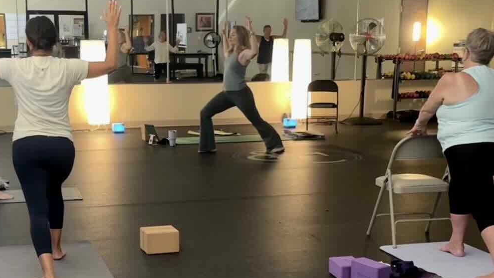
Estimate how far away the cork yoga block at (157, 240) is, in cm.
473.4
